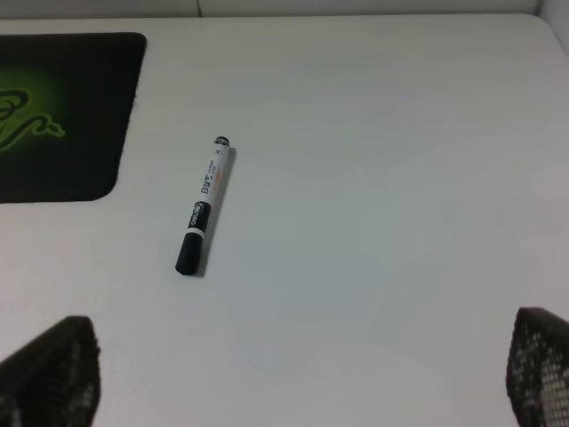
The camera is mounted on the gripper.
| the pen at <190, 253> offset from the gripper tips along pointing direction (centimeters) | 27 |
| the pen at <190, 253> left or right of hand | left |
